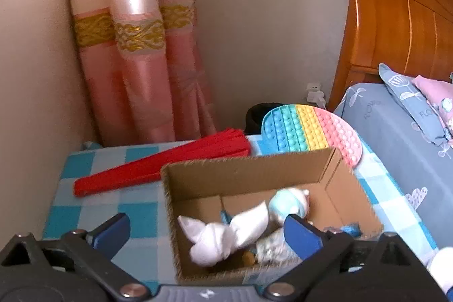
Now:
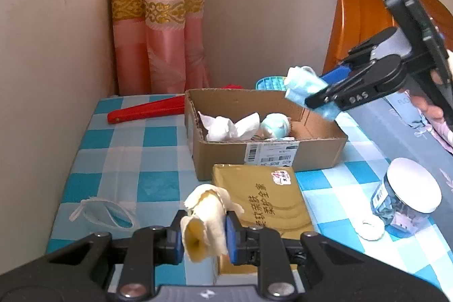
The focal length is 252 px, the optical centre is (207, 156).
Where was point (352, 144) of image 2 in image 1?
[382, 207]
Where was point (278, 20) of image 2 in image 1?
[284, 20]
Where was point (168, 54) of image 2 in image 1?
[147, 89]
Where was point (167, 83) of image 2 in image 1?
[150, 125]
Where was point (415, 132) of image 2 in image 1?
[439, 150]
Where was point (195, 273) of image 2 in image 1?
out of view
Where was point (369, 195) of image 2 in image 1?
hidden
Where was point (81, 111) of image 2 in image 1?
[38, 188]
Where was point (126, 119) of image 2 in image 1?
[95, 191]
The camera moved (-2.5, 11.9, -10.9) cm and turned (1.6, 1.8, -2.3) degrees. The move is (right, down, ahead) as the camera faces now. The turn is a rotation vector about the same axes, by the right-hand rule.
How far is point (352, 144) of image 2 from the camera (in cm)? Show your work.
In image 1: (382, 207)
Lens distortion: too large to triangulate
Depth ≈ 42.4 cm
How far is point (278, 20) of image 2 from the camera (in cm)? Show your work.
In image 1: (284, 20)
Lens distortion: too large to triangulate
Depth ≈ 102.9 cm
